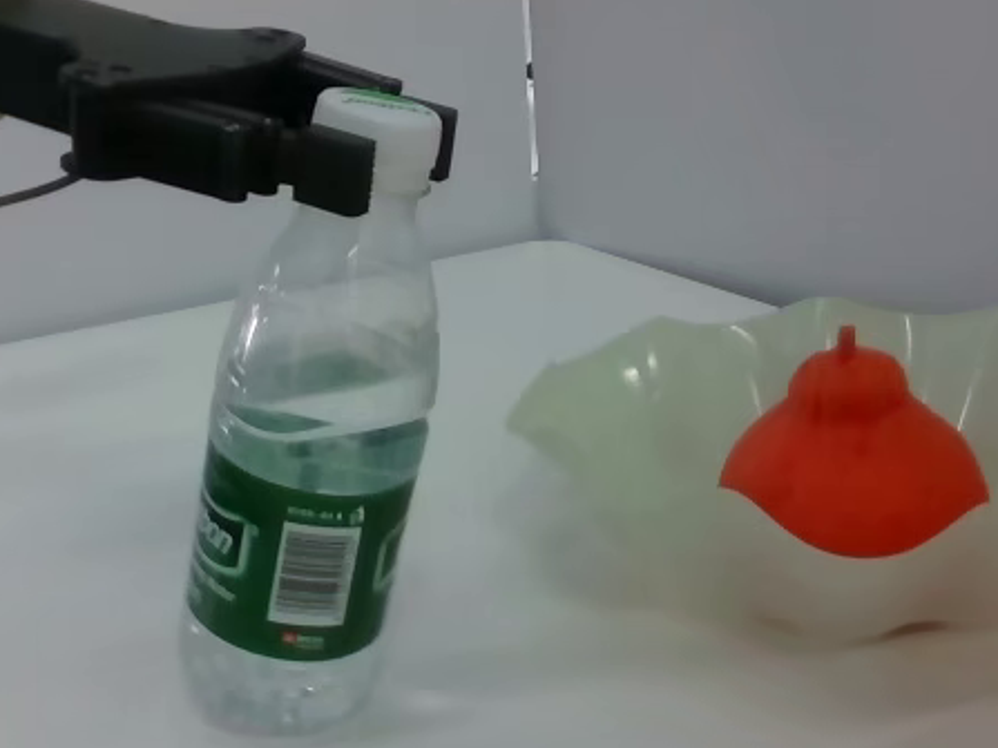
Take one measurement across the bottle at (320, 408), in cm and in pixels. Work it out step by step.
Physical span: about 18.7 cm
Endpoints: (254, 730), (386, 96)
Span in pixels = sqrt((386 - 254)^2 + (730 - 96)^2) = 648 px
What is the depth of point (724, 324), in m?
0.545
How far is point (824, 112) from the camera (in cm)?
70.7
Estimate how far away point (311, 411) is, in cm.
34.0
